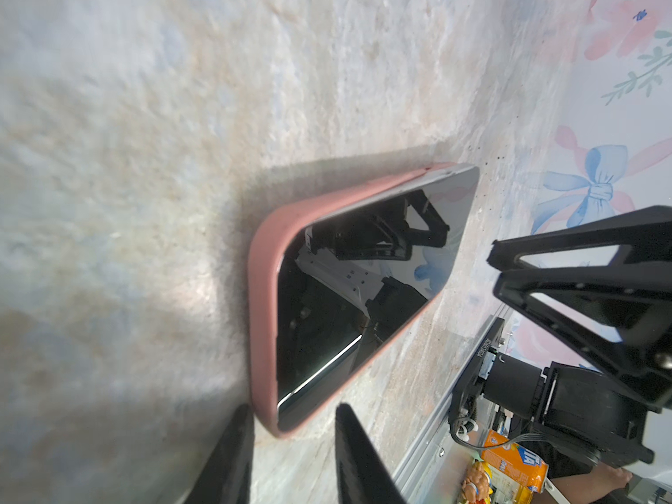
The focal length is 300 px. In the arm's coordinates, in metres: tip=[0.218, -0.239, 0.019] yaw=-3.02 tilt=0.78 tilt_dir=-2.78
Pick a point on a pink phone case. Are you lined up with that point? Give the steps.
Pink phone case: pixel (260, 299)
Where the gripper would land if lowered vertically: (290, 420)
Error right in the picture ≈ -0.010 m
Error up in the picture ≈ 0.043 m
Picture right, in the arm's axes = (cos(yaw), sin(yaw)) = (cos(-3.02), sin(-3.02)) = (-0.993, -0.121)
Picture up, in the arm's axes = (-sin(yaw), cos(yaw)) = (0.121, -0.993)
Move = error right × picture right + error up × picture up = -0.010 × (-0.993, -0.121) + 0.043 × (0.121, -0.993) = (0.015, -0.041) m
Goal = tip + move = (0.218, -0.239) + (0.015, -0.041) = (0.233, -0.280) m
Distance to move = √(0.015² + (-0.041)²) = 0.044 m
Lined up (within 0.02 m)? 0.044 ≥ 0.02, so no
